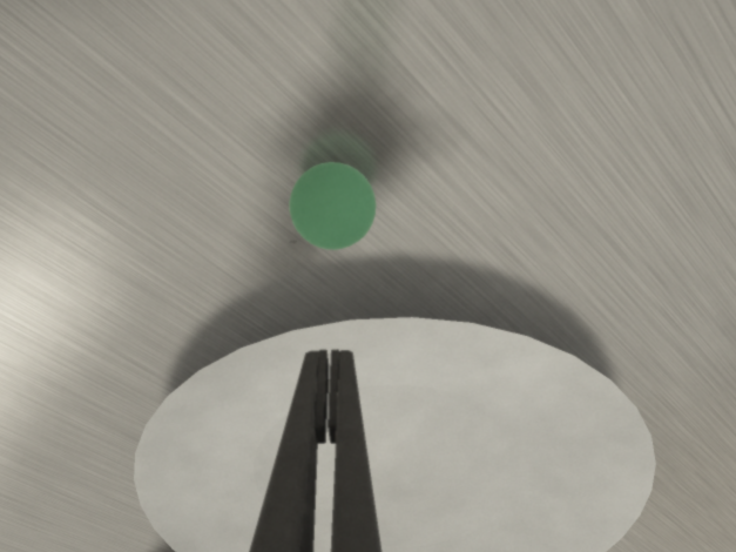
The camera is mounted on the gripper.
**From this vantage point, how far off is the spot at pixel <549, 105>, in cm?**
15.7 cm

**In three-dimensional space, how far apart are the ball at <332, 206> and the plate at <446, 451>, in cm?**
16.1 cm

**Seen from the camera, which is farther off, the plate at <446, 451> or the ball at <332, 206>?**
The plate

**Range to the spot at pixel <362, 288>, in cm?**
19.9 cm

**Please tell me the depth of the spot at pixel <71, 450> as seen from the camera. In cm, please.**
26.0 cm

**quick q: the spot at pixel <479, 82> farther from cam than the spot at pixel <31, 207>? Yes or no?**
No

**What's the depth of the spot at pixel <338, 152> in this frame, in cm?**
16.6 cm

